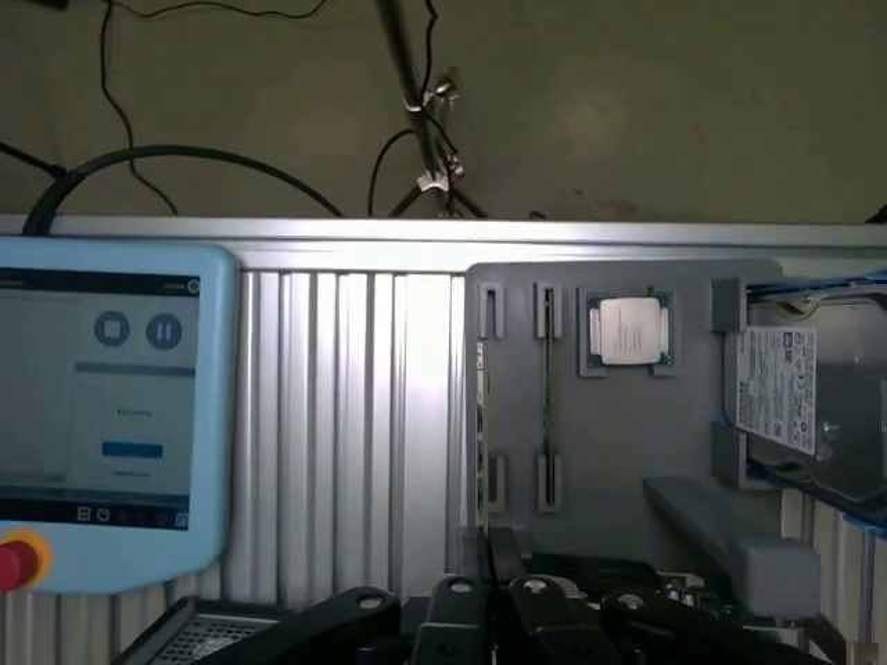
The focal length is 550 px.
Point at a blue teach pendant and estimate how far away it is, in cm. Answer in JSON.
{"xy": [111, 416], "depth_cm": 35.2}
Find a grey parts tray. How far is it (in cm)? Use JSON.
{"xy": [622, 459], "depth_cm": 36.1}
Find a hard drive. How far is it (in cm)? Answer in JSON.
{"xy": [779, 387], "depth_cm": 28.8}
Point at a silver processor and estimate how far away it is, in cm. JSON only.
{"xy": [625, 333], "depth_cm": 34.7}
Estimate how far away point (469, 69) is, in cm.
120.8
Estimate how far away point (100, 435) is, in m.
0.35
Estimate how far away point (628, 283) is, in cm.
35.7
